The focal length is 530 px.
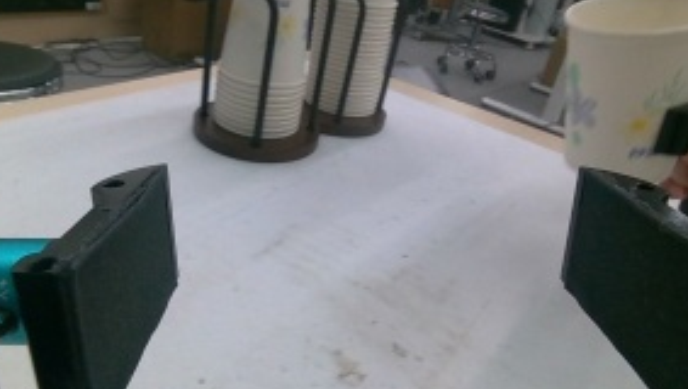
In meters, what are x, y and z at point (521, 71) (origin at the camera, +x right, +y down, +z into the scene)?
(1.251, -0.871, 3.775)

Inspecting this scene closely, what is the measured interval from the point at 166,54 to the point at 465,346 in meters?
2.672

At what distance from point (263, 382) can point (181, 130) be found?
26.7cm

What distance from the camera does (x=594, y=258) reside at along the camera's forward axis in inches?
3.84

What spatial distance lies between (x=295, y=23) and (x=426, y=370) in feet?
0.861

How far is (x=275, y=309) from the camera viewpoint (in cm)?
27.0

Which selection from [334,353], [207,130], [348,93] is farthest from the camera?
[348,93]

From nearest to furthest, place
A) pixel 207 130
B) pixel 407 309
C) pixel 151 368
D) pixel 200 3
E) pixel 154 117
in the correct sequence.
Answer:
pixel 151 368 < pixel 407 309 < pixel 207 130 < pixel 154 117 < pixel 200 3

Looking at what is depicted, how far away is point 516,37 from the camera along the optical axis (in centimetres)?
429.2

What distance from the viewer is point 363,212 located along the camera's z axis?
372 millimetres

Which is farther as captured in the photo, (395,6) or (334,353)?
(395,6)

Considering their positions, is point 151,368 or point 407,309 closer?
point 151,368

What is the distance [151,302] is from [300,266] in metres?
0.219

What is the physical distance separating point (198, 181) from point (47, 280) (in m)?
0.313

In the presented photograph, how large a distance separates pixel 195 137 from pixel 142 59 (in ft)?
7.778

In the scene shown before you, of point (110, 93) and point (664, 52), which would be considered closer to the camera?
point (664, 52)

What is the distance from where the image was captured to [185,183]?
0.361m

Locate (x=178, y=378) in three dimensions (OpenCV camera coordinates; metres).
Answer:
(-0.070, 0.078, 0.222)

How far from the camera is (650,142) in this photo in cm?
25.8

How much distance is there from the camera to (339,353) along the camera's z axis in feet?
0.826

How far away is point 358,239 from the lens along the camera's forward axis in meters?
0.342

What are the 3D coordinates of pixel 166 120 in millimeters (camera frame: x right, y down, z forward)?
(-152, -63, 444)

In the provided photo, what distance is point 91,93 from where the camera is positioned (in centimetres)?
46.5
